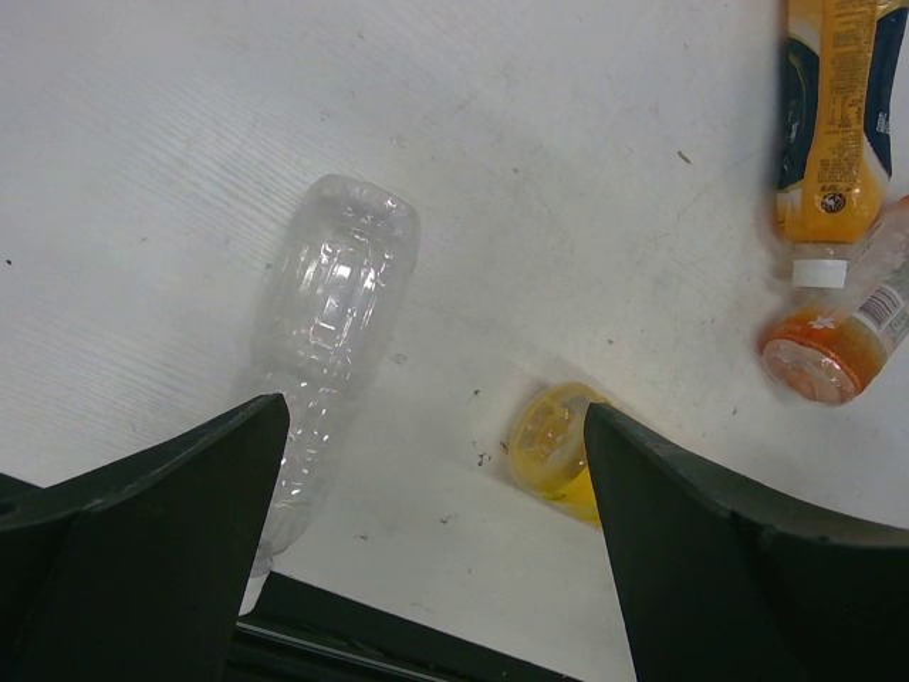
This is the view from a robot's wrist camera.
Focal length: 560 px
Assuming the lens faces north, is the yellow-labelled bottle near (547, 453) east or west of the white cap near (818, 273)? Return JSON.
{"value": "west"}
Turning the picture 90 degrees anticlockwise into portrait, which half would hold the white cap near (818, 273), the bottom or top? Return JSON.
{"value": "top"}
